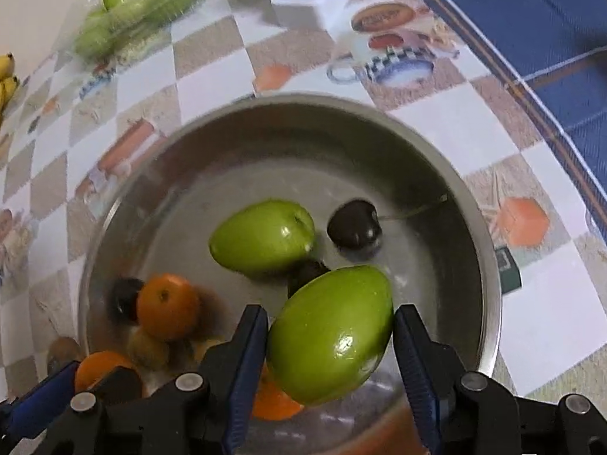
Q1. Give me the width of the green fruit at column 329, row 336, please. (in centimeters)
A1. 4 cm

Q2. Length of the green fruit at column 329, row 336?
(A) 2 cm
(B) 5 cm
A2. B

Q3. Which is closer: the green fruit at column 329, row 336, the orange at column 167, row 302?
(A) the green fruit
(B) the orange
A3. A

